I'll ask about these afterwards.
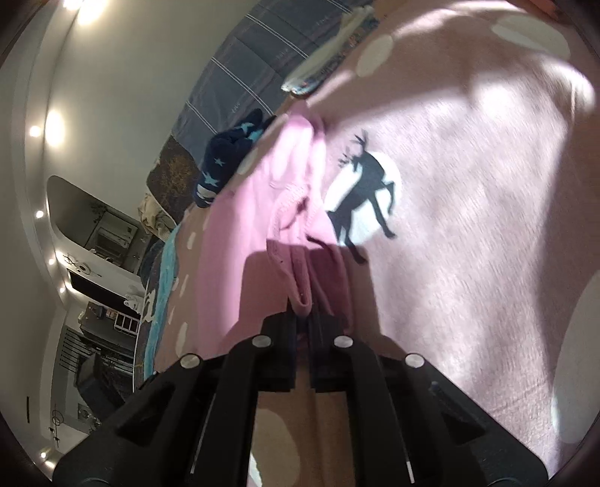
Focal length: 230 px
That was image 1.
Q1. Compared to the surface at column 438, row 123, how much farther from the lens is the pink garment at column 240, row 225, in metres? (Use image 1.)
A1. 0.110

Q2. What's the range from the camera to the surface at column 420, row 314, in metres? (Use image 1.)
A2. 0.087

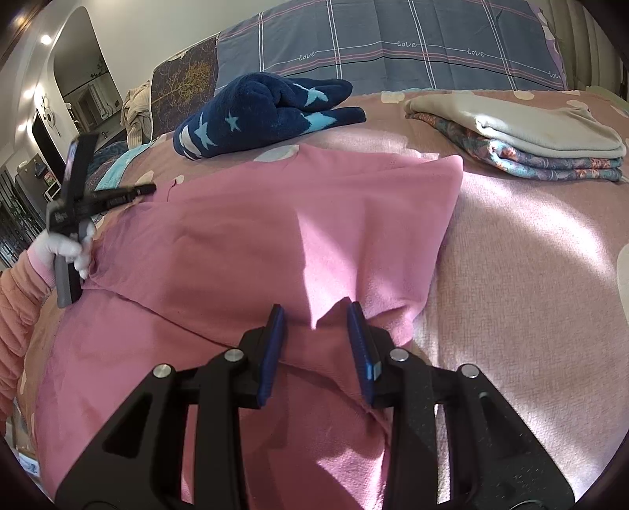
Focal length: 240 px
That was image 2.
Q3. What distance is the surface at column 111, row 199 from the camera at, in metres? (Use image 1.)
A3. 1.573

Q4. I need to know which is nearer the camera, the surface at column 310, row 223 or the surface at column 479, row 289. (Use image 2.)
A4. surface at column 479, row 289

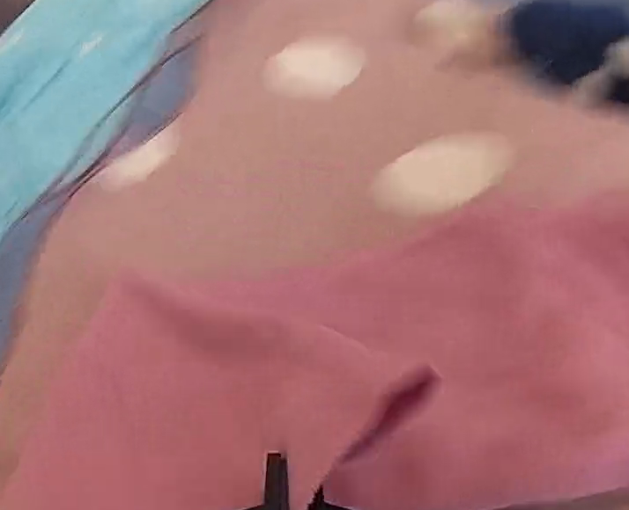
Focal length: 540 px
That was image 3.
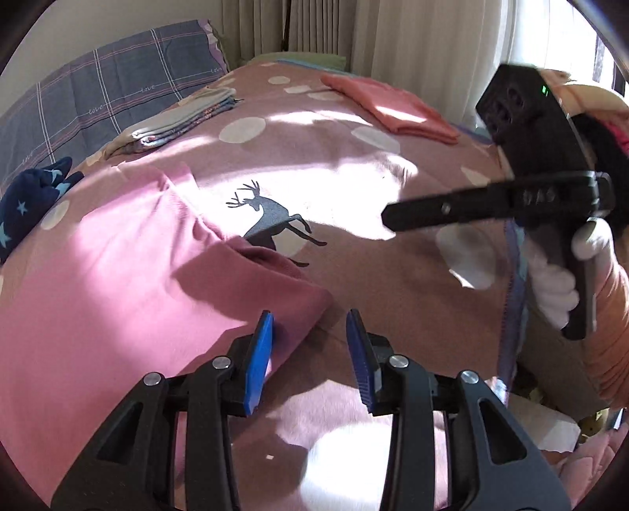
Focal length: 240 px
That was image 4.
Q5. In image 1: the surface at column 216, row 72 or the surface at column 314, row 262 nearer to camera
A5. surface at column 314, row 262

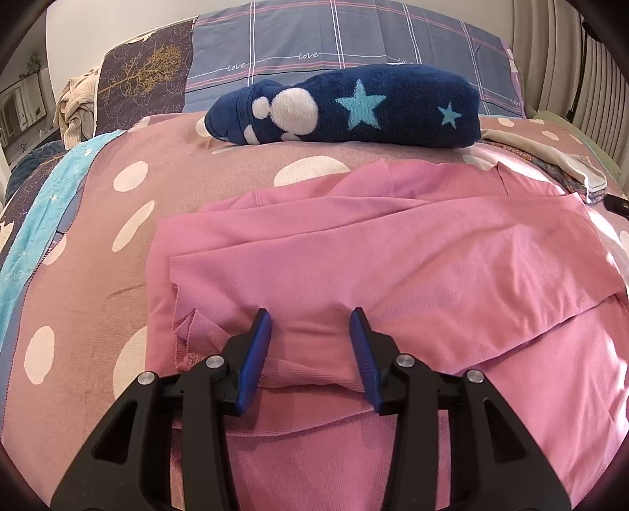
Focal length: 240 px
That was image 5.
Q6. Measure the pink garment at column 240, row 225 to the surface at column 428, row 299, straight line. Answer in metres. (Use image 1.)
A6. 0.179

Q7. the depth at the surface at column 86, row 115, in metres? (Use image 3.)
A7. 0.350

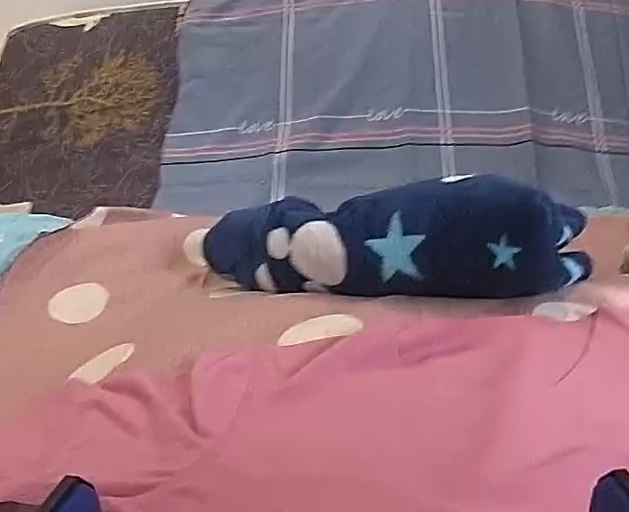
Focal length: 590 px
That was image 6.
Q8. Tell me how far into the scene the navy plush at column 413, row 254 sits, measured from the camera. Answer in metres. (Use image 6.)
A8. 0.492

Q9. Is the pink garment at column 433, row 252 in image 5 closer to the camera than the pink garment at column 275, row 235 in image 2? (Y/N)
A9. Y.

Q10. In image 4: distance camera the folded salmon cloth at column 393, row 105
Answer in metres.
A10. 0.351

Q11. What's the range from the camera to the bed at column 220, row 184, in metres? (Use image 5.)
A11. 0.209

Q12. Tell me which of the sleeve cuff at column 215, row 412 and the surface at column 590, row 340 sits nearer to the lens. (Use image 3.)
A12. sleeve cuff at column 215, row 412

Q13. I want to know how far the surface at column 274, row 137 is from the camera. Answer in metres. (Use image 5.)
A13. 0.282

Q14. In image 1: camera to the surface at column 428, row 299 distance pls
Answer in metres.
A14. 0.088

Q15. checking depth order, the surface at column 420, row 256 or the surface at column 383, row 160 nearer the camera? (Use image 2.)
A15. surface at column 420, row 256

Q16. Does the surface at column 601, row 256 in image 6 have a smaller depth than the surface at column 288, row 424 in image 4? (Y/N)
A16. N.

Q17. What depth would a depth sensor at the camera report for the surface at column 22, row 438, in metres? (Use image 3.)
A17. 0.177

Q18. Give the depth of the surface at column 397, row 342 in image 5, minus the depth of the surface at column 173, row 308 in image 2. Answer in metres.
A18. -0.035

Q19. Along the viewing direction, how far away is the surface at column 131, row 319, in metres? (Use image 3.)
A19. 0.193

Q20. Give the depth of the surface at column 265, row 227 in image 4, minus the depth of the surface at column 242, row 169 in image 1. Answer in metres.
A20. -0.263

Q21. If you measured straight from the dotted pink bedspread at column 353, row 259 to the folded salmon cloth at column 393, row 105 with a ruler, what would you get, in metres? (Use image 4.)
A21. 0.338

